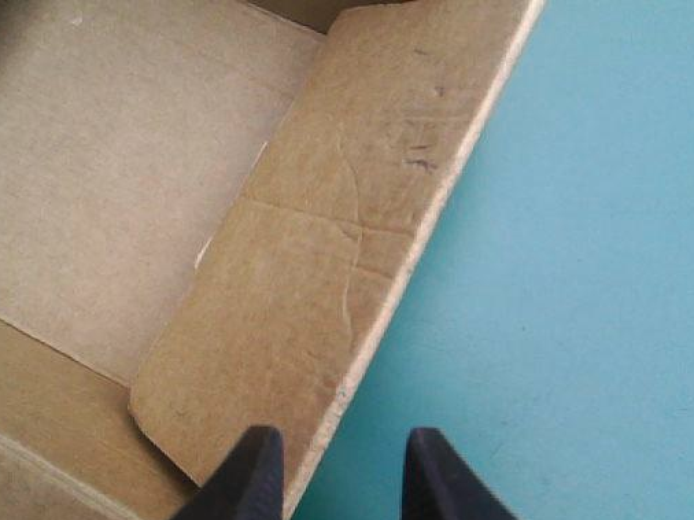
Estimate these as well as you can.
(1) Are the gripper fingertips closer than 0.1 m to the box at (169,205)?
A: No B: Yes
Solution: A: No
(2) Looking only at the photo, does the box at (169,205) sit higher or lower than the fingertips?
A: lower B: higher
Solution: B: higher
